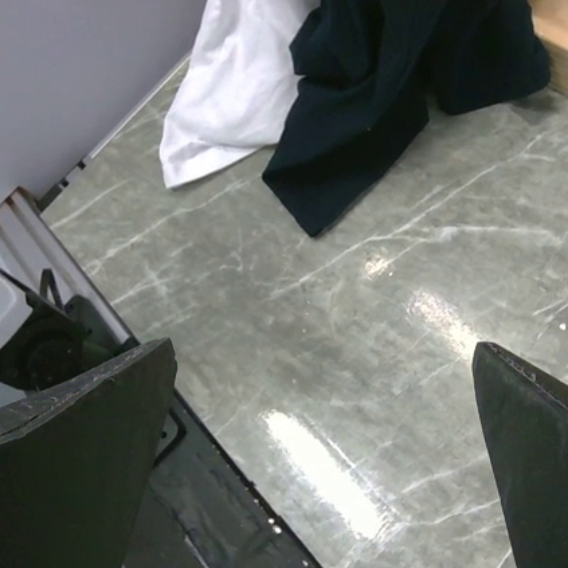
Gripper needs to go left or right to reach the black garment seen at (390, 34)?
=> right
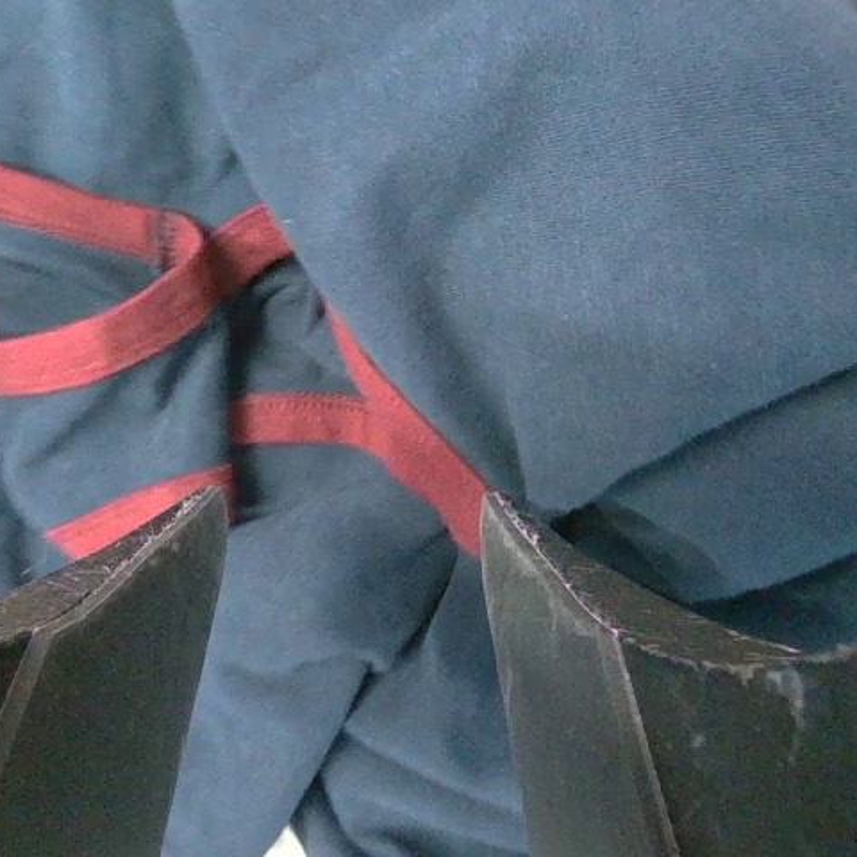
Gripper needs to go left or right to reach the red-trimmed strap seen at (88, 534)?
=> left
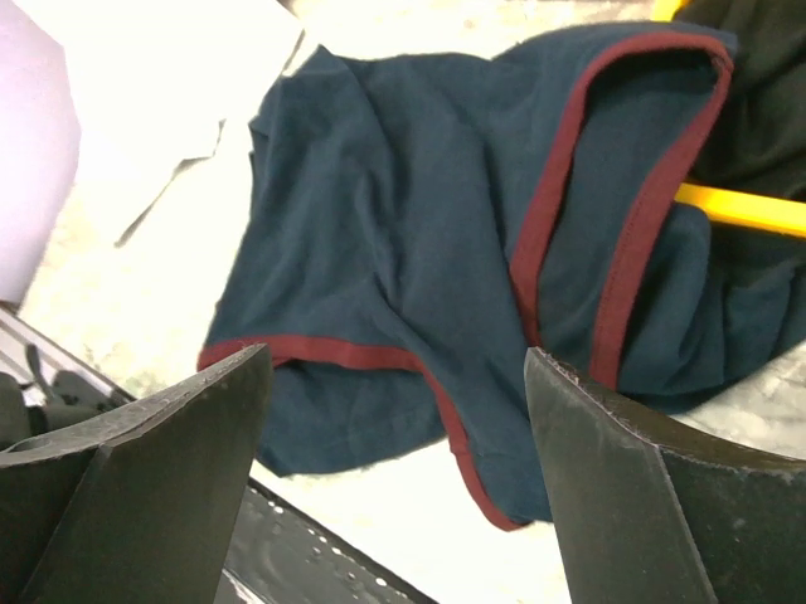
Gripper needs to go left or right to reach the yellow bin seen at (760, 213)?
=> right
